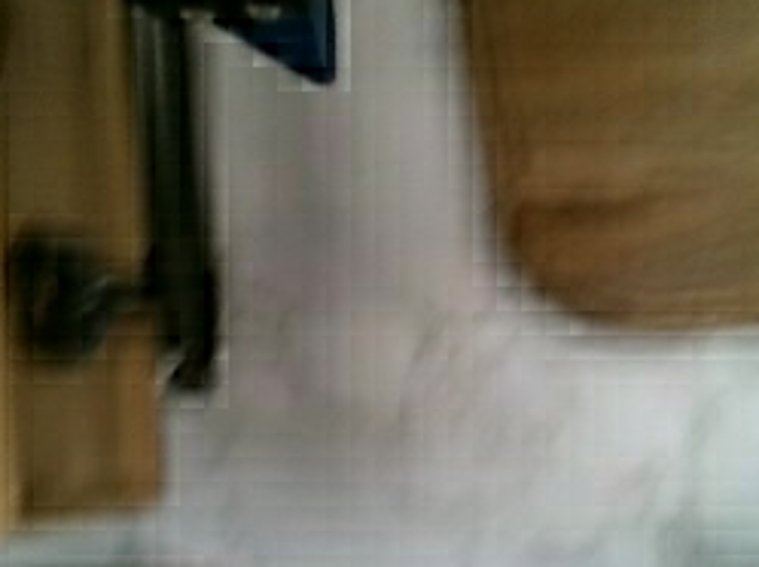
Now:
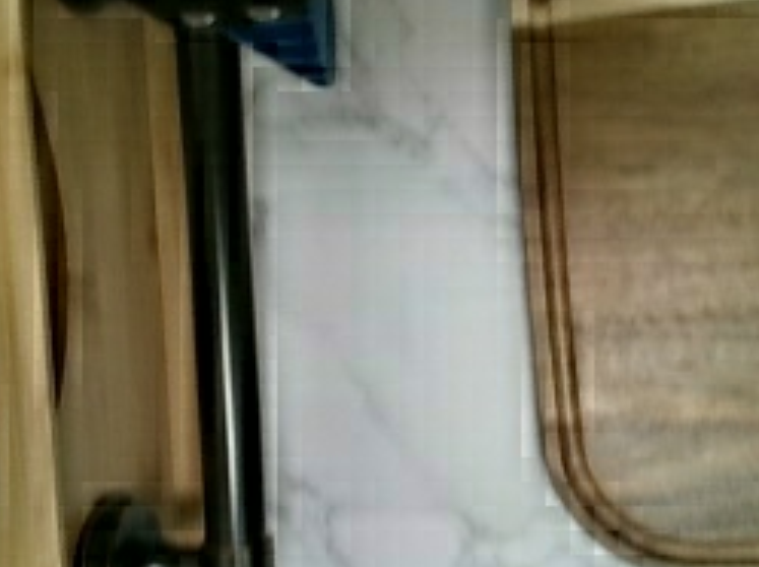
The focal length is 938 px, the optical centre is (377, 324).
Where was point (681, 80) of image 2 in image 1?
out of view
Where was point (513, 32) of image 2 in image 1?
out of view
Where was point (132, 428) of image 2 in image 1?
[74, 181]
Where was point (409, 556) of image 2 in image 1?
[366, 353]
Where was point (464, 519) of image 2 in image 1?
[422, 308]
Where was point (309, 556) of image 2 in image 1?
[261, 363]
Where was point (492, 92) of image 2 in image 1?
out of view
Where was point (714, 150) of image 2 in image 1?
out of view
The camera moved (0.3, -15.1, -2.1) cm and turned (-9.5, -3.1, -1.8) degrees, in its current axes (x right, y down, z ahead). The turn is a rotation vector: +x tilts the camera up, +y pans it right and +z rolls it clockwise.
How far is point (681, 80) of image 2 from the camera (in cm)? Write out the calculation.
In image 1: out of view, so can't triangulate
Estimated depth ≈ 35.9 cm
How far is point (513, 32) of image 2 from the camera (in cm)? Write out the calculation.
In image 1: out of view, so can't triangulate
Estimated depth ≈ 36.8 cm
